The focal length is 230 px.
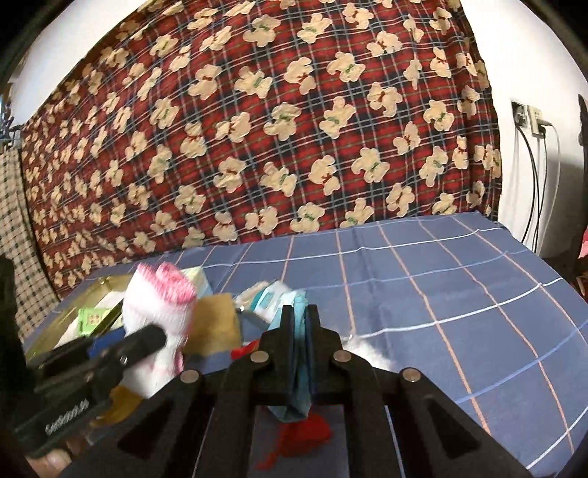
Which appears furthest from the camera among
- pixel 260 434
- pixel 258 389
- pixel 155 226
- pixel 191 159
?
pixel 155 226

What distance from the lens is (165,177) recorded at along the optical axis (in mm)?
412

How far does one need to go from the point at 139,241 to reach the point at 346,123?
1.878 feet

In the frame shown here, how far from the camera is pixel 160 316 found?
122 millimetres

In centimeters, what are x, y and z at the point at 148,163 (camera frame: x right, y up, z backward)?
(-32.7, 19.9, -39.1)

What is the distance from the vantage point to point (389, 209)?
1.436 ft

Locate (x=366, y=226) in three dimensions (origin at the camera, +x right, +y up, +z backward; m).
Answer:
(0.141, 0.053, -0.438)

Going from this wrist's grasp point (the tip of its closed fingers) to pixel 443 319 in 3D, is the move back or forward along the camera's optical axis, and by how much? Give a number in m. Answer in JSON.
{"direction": "forward", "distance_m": 0.062}

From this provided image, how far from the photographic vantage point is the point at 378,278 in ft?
0.921

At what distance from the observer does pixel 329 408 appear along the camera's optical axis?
141mm

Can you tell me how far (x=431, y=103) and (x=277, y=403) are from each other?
1.721 feet

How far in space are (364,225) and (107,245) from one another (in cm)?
73.2

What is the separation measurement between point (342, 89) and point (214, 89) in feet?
0.800

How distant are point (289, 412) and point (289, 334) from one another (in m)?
0.052

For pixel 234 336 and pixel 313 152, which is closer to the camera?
pixel 234 336

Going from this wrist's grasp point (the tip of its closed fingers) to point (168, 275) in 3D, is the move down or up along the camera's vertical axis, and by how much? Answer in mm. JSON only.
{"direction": "up", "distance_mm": 22}

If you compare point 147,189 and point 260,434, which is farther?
point 147,189

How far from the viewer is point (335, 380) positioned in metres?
0.068

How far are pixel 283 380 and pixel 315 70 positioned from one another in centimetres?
45.9

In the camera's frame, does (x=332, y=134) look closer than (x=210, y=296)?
No

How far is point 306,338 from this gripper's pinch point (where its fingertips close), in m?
0.034

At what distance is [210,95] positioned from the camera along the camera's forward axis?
334mm

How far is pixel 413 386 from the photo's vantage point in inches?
2.30

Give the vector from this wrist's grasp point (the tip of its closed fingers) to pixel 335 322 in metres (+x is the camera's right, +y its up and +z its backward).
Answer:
(0.040, -0.037, -0.100)

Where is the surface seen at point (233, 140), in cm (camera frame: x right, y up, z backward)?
(-12.2, 21.7, -38.5)

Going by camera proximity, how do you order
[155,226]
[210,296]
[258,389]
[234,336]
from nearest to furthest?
[258,389], [234,336], [210,296], [155,226]

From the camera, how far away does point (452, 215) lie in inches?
16.13
